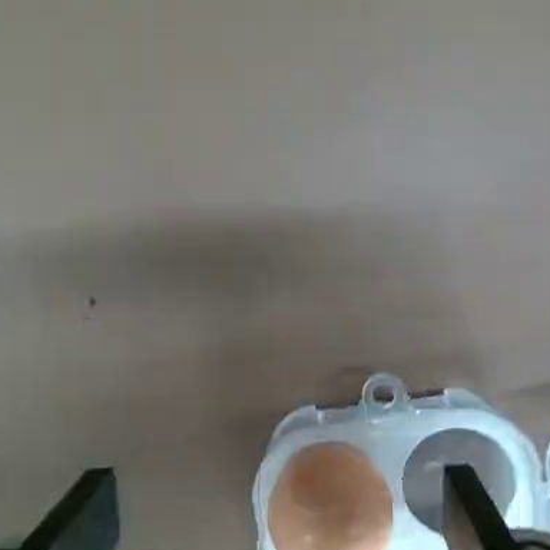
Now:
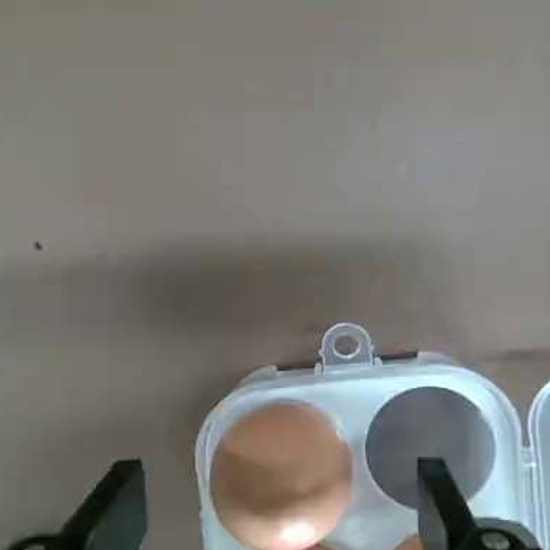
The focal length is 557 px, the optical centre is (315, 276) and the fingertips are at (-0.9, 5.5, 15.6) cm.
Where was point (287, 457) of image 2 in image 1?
[333, 495]
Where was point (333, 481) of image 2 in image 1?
[375, 518]
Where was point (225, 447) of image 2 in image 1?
[278, 489]
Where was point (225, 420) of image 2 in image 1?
[276, 462]
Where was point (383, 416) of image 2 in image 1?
[416, 455]
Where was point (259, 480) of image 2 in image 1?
[309, 516]
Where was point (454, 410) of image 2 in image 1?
[479, 448]
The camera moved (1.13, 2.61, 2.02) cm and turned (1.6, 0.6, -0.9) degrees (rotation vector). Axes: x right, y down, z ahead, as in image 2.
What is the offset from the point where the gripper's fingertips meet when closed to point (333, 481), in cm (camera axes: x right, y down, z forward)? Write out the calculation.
Match in image 1: (375, 518)
Lens distortion: small
Without the rotation = (375, 518) rotated by (-1.6, -0.6, 0.9) degrees = (366, 537)
Parallax in y = 537 - 481 = 56 px
Pixels from centre = 537 - 276 = 261 px
Depth = (focal length * move down - pixels from centre * move ahead) / parallax = (557 * 2.61 - 261 * 2.02) / 56 = (1453.77 - 527.22) / 56 = 926.55 / 56 = 16.5 cm
Right of the camera = (x - centre x) * depth / focal length = (333 - 315) * 16.5 / 557 = 0.5 cm
Down from the camera = (y - centre y) * depth / focal length = (481 - 276) * 16.5 / 557 = 6.1 cm
Offset = (right, down, depth) - fingertips = (0.5, 6.1, 16.5) - (-0.9, 5.5, 15.6) = (1.4, 0.6, 0.9) cm
Between the fingers? maybe
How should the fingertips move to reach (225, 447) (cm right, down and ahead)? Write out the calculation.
Match in image 1: (278, 489)
Lens distortion: small
Without the rotation = (278, 489) rotated by (-1.6, -0.6, 0.9) degrees = (268, 507)
Parallax in y = 507 - 447 = 60 px
Pixels from centre = 507 - 276 = 231 px
Depth = (focal length * move down - pixels from centre * move ahead) / parallax = (557 * 2.61 - 231 * 2.02) / 60 = (1453.77 - 466.62) / 60 = 987.15 / 60 = 16.5 cm
Right of the camera = (x - centre x) * depth / focal length = (225 - 315) * 16.5 / 557 = -2.7 cm
Down from the camera = (y - centre y) * depth / focal length = (447 - 276) * 16.5 / 557 = 5.1 cm
Offset = (right, down, depth) - fingertips = (-2.7, 5.1, 16.5) - (-0.9, 5.5, 15.6) = (-1.8, -0.4, 0.9) cm
Between the fingers? maybe
